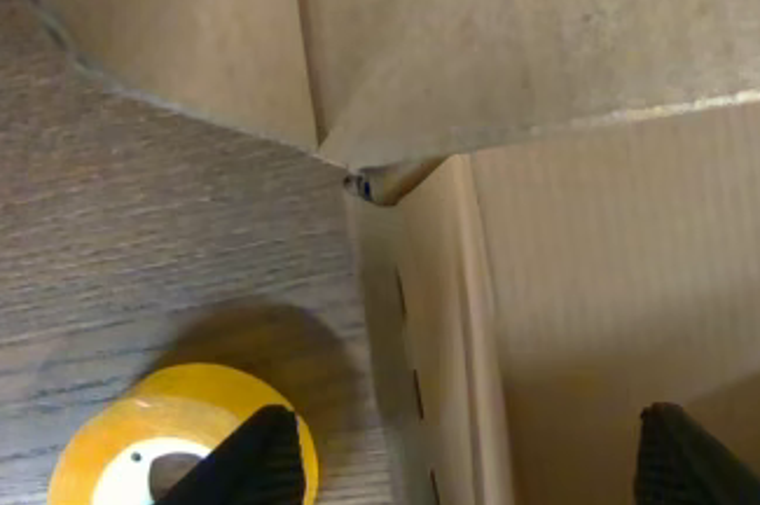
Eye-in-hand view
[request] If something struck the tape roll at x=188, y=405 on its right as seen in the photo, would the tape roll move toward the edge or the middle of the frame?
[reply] The edge
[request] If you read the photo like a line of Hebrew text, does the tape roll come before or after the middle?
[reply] After
